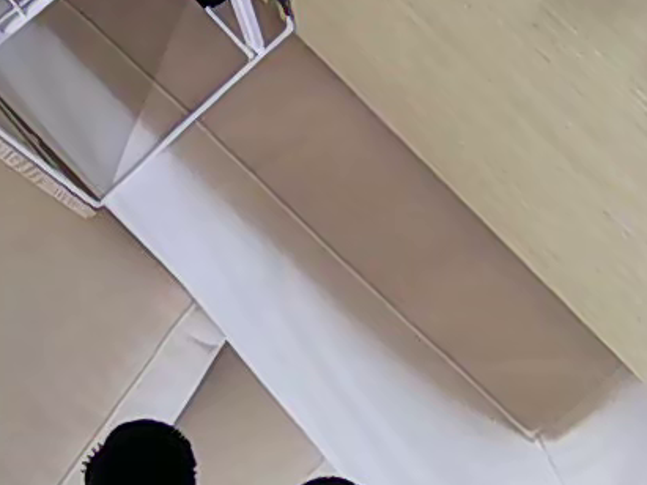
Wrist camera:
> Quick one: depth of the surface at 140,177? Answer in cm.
52.7 centimeters.
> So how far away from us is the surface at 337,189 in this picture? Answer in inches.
21.0 inches.
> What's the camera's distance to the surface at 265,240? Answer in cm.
52.2 centimeters.
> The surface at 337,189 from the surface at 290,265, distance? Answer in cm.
5.5 centimeters.
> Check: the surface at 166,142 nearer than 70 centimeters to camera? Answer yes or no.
Yes.
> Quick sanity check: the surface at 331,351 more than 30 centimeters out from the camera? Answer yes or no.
Yes.
